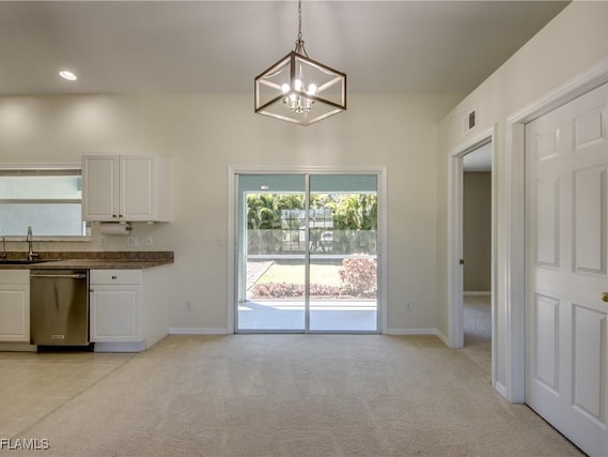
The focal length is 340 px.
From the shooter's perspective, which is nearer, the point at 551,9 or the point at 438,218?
the point at 551,9

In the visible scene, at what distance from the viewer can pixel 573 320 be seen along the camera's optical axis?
195 cm

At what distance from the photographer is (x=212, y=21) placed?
2803 millimetres

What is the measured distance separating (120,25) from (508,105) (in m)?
3.19

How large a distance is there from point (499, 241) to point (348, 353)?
71.6 inches

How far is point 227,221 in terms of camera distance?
4214 mm

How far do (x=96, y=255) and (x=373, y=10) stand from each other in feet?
13.3

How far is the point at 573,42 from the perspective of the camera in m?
1.83

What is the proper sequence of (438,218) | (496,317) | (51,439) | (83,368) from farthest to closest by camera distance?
(438,218)
(83,368)
(496,317)
(51,439)

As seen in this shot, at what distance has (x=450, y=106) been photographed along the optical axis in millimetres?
4094

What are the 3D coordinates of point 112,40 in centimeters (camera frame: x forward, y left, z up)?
(310, 171, 168)

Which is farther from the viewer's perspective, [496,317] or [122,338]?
[122,338]

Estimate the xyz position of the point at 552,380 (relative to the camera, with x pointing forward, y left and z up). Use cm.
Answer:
(214, -163, -99)

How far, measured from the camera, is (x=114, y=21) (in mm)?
2843

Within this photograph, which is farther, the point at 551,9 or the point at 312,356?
the point at 312,356

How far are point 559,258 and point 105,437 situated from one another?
9.98 ft

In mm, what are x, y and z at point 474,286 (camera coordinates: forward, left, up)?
(7056, -3647, -1230)

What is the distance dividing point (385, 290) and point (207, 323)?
2.23 m

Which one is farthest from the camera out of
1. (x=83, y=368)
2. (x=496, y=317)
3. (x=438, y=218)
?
(x=438, y=218)

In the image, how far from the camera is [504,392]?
2.52m

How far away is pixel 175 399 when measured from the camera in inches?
101

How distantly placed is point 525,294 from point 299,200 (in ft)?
8.57

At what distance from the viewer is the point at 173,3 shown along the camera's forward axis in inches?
103
